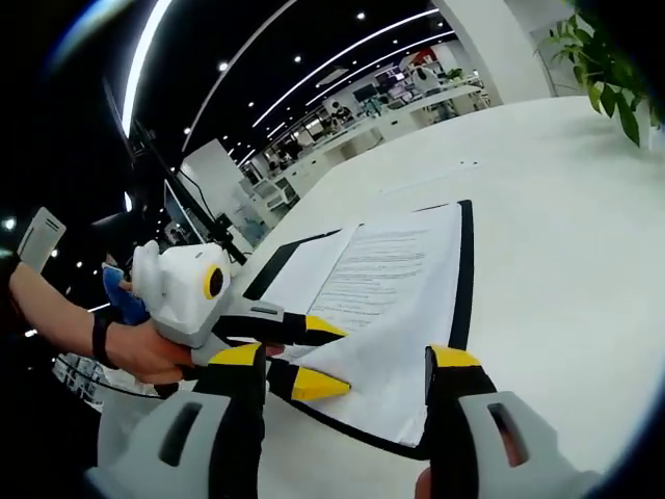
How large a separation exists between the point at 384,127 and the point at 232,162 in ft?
12.470

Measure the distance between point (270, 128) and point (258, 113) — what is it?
0.576 metres

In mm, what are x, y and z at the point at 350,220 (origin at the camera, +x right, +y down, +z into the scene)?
(22, -70, 461)

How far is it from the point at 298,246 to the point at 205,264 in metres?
0.375

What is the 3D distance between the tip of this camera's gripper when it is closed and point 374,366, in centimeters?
6.0

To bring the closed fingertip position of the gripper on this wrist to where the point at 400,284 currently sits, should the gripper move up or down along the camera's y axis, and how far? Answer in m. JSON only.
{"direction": "up", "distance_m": 0.029}

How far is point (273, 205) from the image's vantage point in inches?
131.34

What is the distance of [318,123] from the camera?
194.56 inches

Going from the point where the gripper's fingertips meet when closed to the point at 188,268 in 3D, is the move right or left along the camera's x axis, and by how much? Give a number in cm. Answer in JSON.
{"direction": "left", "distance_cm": 11.2}

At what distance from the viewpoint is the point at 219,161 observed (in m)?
4.089

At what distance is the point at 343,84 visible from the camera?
4.753 metres

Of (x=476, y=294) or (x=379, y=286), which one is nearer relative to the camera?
(x=476, y=294)

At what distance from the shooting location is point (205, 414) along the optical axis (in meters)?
0.045

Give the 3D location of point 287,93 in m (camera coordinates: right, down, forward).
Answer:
(-1.312, -3.990, 4.255)

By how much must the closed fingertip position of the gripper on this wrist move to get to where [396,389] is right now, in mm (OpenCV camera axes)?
(39, 42, 17)

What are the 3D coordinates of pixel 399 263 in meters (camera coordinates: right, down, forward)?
(0.072, 0.011, 0.261)

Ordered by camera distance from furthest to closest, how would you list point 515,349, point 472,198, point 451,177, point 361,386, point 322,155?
1. point 322,155
2. point 451,177
3. point 472,198
4. point 361,386
5. point 515,349

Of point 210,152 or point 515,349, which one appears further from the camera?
point 210,152

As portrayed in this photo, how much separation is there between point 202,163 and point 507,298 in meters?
5.202

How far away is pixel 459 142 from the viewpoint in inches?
18.69

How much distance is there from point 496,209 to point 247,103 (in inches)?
212.34

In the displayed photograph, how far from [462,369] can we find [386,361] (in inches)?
4.25

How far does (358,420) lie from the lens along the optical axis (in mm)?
138

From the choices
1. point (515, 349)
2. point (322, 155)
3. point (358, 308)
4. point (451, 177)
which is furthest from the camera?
point (322, 155)

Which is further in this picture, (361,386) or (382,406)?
(361,386)

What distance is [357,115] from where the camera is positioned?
4834mm

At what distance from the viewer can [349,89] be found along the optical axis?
15.146 ft
